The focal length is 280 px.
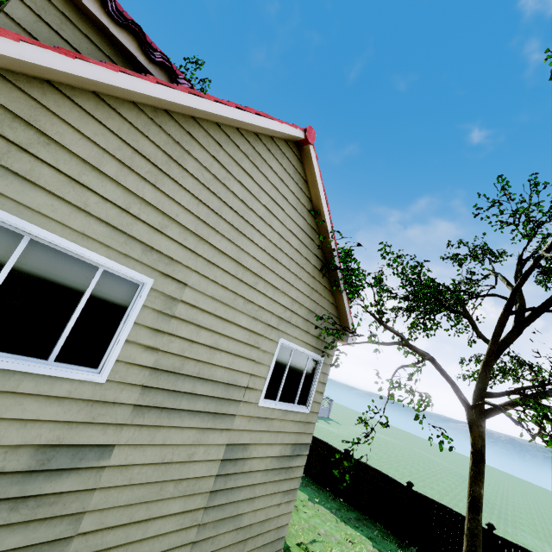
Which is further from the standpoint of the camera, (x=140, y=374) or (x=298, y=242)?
(x=298, y=242)

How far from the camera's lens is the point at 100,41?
11.6ft

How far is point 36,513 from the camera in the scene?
2996 millimetres

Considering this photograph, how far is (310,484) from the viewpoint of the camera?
13.5 m

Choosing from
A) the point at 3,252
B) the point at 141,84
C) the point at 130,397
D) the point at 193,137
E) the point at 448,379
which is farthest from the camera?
the point at 448,379

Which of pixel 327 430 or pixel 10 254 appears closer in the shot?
pixel 10 254

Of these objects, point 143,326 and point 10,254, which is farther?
point 143,326

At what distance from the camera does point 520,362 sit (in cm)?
1009

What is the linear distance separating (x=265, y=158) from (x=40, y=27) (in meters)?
3.28

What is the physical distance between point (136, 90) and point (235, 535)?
7.45 m

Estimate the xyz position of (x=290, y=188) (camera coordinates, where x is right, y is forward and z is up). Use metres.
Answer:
(0.30, 5.80, 1.84)

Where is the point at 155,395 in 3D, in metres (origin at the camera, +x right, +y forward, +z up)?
(-1.71, 3.92, -1.69)

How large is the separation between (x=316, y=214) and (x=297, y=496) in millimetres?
12017

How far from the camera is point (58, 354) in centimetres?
310

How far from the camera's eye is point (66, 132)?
9.81 ft

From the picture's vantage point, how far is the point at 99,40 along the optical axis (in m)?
3.54

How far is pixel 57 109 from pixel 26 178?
2.67ft

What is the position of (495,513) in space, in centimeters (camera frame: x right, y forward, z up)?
(1637, 2058, -1772)

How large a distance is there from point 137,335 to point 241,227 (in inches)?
94.4

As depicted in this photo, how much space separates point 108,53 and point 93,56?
0.69 feet

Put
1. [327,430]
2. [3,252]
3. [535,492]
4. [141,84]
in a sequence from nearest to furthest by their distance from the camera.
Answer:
[3,252] < [141,84] < [327,430] < [535,492]

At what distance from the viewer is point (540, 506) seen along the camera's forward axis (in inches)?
1185

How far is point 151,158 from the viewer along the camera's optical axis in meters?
3.66
